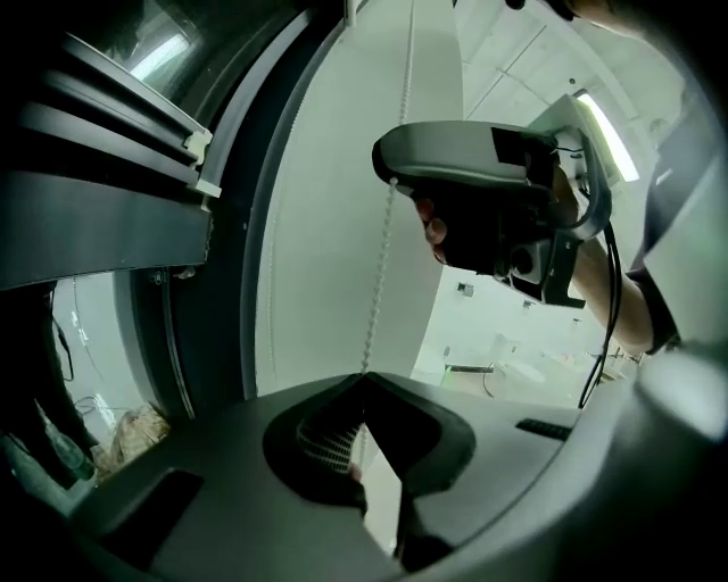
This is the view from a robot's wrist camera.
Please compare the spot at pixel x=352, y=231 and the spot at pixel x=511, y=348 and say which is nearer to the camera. The spot at pixel x=352, y=231
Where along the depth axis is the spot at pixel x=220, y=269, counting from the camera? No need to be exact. 166 mm
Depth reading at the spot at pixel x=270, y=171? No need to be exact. 164 mm
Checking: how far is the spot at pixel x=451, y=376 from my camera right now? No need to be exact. 1970 mm
